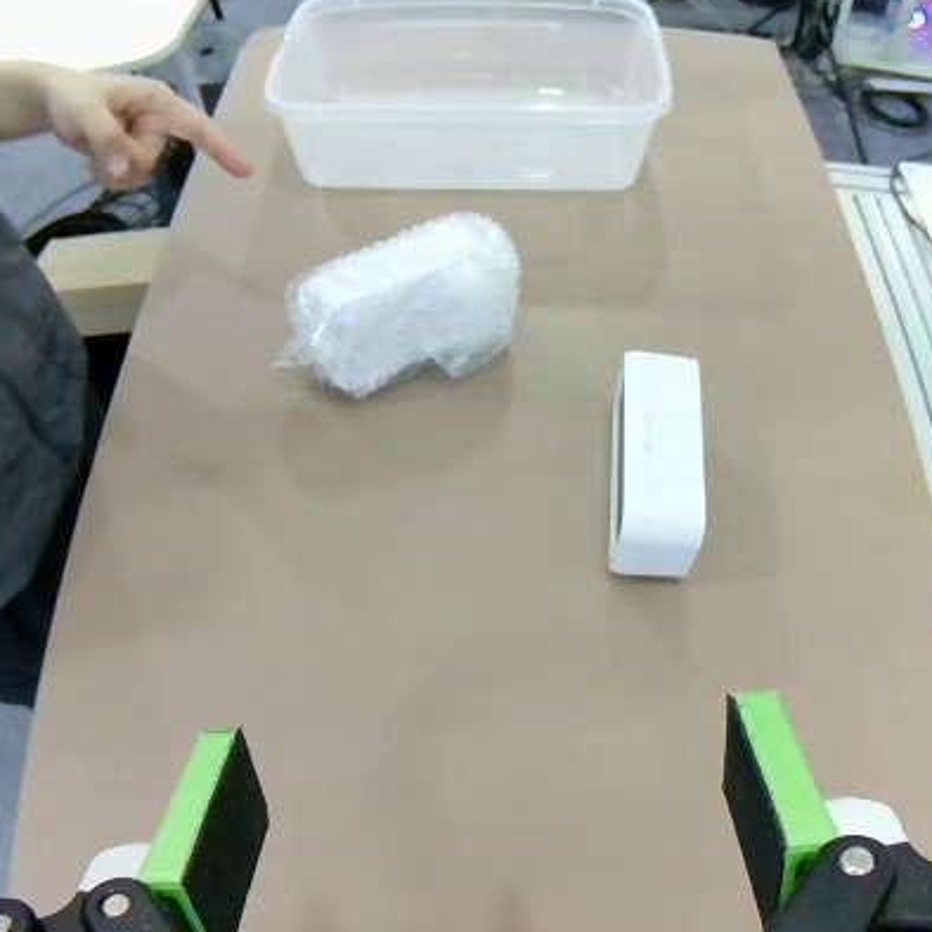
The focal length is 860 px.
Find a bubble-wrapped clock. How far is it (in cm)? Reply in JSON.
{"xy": [405, 301], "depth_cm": 54.9}
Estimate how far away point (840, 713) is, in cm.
48.1
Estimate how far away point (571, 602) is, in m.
0.522
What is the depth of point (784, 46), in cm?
228.4
